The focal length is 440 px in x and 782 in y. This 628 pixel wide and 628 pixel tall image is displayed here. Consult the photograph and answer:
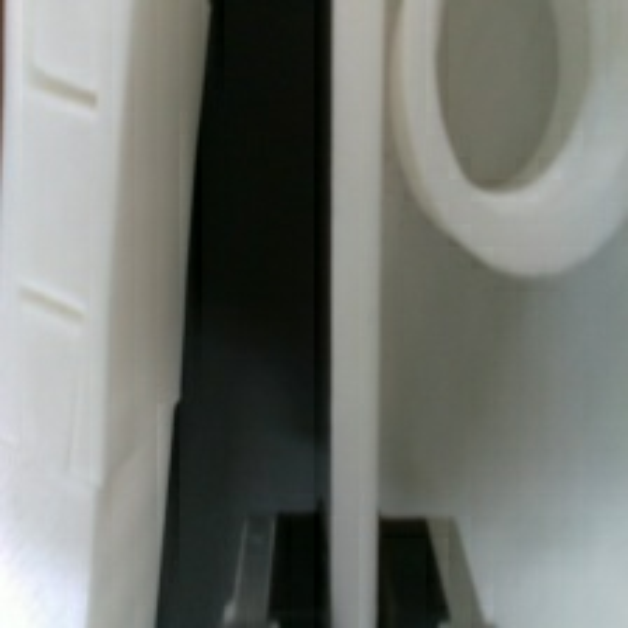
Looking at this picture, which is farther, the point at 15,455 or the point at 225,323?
the point at 225,323

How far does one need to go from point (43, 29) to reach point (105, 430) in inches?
1.54

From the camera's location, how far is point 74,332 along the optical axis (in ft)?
0.25

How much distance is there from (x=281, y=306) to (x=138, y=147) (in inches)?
1.43

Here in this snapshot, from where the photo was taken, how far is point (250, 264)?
0.10 metres

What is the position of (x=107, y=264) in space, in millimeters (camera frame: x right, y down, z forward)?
(-36, -4, 75)

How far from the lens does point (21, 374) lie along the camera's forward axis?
79 millimetres

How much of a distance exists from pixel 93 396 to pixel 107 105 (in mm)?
28

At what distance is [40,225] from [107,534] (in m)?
0.03

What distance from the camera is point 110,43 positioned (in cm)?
7.2

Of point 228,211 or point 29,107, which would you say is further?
point 228,211

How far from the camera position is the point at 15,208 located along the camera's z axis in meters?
0.08

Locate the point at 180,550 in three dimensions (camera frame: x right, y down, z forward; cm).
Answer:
(-3.4, 3.4, 11.0)

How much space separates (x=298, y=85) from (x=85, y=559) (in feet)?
0.22

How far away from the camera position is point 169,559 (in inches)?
4.37

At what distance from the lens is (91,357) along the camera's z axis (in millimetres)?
77

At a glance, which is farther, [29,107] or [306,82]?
[306,82]

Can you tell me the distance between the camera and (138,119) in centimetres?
7.7

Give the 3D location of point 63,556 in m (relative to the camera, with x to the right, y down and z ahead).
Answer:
(-0.047, 0.025, 0.081)

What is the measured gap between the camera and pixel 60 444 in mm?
79
